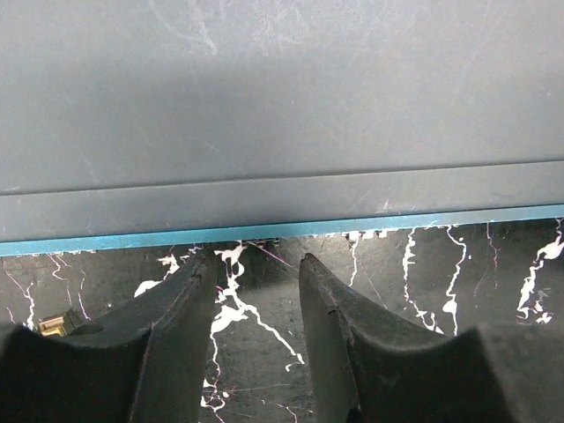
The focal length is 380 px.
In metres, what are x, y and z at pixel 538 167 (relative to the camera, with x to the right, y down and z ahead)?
(0.086, -0.015, 0.131)

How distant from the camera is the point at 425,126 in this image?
12.3 cm

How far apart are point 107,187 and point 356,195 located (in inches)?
3.15

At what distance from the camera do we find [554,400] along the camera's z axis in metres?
0.031

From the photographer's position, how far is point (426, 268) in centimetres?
18.8

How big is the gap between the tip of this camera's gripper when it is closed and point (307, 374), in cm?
8.5

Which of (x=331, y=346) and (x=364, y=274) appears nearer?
(x=331, y=346)

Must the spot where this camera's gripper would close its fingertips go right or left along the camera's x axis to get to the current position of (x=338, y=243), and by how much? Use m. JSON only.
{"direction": "right", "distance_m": 0.037}

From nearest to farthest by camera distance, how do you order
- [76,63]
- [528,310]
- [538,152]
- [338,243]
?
1. [76,63]
2. [538,152]
3. [338,243]
4. [528,310]

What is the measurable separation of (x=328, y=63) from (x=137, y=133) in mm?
61

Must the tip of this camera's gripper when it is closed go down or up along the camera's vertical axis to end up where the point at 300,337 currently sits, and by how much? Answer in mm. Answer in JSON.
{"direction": "down", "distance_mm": 44}

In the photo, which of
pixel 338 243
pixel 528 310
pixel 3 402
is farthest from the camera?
pixel 528 310

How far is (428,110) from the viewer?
122 mm

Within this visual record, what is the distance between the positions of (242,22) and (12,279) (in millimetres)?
152

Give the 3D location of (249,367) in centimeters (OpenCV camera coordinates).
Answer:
(-1.7, 8.0, 19.3)

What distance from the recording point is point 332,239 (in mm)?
178

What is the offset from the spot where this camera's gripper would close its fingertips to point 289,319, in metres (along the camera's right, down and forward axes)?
(0.014, 0.034, 0.039)

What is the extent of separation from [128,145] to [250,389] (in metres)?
0.143

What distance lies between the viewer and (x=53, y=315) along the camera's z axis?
0.173 meters

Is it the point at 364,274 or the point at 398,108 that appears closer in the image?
the point at 398,108

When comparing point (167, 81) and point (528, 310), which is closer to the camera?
point (167, 81)

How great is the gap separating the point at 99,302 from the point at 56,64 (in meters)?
0.111

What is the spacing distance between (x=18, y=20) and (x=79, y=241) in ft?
0.217

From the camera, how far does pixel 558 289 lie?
0.200m

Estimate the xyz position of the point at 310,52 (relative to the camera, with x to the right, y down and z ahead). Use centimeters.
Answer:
(0.8, -4.7, 11.3)

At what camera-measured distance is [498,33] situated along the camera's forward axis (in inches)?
4.62

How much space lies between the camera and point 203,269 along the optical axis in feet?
0.397
